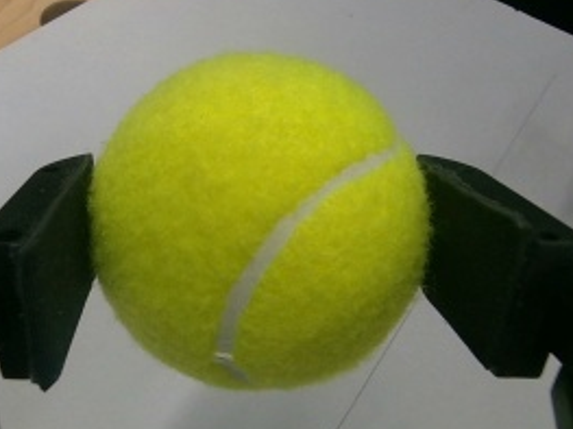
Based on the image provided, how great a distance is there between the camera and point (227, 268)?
0.064 m

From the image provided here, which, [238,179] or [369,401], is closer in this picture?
[238,179]

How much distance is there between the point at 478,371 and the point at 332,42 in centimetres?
24.6

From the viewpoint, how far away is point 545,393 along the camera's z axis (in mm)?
244

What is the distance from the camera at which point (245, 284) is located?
64 millimetres

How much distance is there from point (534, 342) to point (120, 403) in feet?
0.558

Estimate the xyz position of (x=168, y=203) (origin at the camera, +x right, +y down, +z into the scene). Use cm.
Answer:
(-1.7, -0.2, 6.6)

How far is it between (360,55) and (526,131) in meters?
0.126

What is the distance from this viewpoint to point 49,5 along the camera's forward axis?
363 mm

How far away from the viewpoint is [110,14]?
0.332 meters

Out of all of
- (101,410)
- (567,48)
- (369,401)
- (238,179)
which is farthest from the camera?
(567,48)

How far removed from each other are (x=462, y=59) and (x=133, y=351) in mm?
322

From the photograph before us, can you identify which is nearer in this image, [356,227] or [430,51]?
[356,227]

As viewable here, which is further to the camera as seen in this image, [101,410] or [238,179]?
[101,410]

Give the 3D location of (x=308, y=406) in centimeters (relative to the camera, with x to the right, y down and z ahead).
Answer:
(0.9, 8.6, 21.3)

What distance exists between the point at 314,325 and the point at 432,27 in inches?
15.25

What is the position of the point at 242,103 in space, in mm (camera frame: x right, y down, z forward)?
(-6, -16, 68)

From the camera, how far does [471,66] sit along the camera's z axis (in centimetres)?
38.0

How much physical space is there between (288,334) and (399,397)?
180mm

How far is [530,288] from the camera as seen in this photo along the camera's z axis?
0.249 feet

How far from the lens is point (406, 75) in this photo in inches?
14.15

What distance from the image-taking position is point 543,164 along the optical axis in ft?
1.101

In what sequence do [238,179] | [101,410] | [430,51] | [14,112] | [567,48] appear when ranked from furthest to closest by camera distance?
[567,48] → [430,51] → [14,112] → [101,410] → [238,179]
